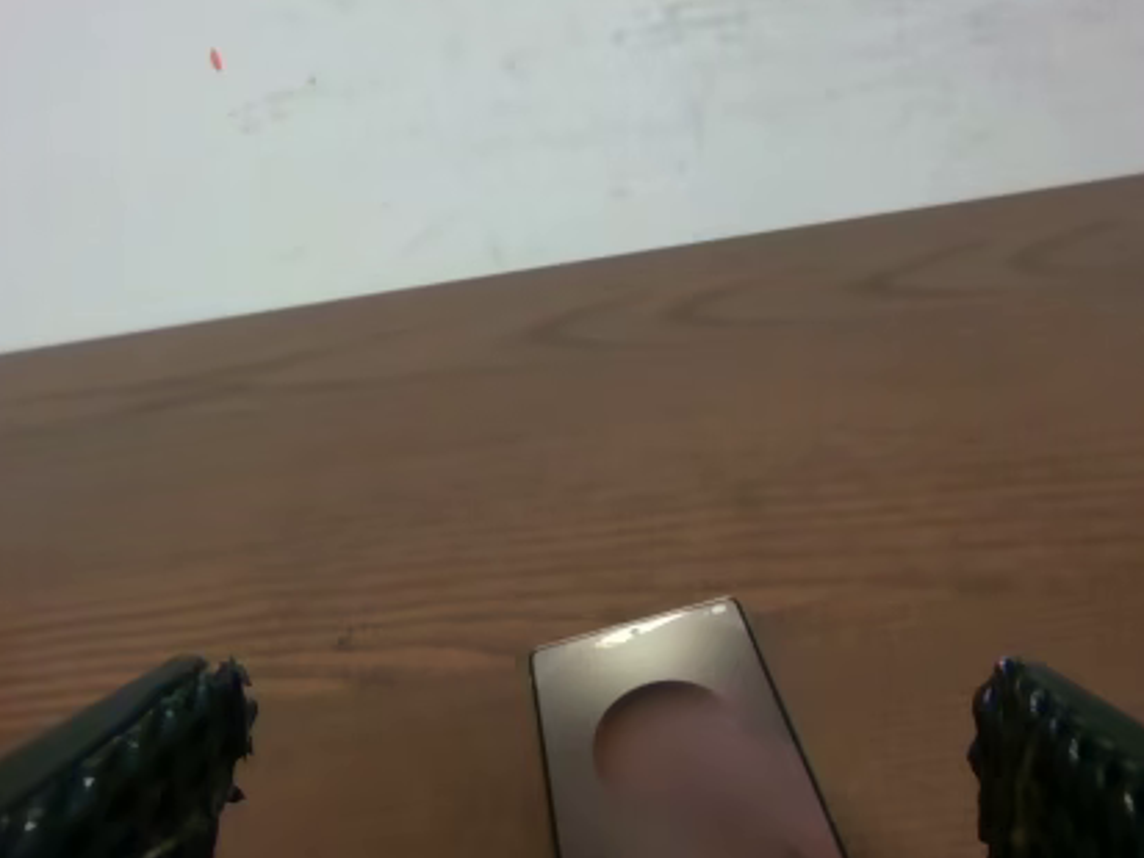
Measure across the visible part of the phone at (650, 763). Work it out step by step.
Physical span ≈ 7.4 cm
Edge pixels: (547, 779), (796, 741)
Span in the image = √((796 − 547)² + (779 − 741)²) = 252 px
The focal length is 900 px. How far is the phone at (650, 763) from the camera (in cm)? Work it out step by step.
Depth = focal length × physical span / span in the image = 900 × 7.4 / 252 = 26.4 cm
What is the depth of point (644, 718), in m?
0.28
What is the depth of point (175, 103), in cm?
55.2
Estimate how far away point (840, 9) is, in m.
0.55
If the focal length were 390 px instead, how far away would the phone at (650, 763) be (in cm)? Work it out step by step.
Depth = focal length × physical span / span in the image = 390 × 7.4 / 252 = 11.5 cm
